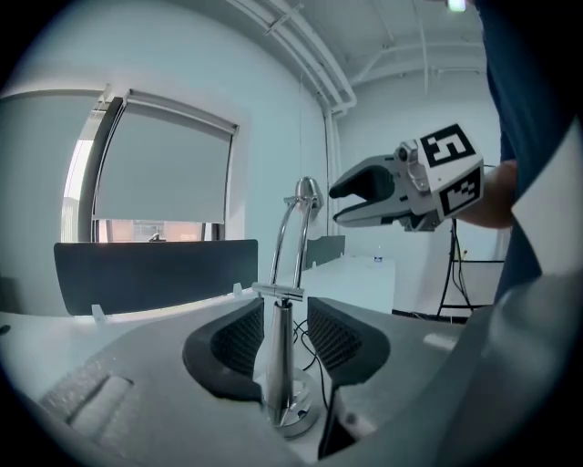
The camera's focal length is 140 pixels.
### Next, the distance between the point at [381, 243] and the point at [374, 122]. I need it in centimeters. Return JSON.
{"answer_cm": 160.9}

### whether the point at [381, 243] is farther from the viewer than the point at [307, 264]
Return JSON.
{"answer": true}

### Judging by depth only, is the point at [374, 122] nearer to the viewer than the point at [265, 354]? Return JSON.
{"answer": false}

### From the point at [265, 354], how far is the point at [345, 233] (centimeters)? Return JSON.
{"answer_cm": 161.8}

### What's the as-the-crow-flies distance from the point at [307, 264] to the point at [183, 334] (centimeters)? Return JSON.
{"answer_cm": 83.3}

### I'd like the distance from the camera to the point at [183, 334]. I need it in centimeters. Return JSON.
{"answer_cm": 28.3}

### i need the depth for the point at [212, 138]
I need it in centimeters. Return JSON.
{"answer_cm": 70.3}

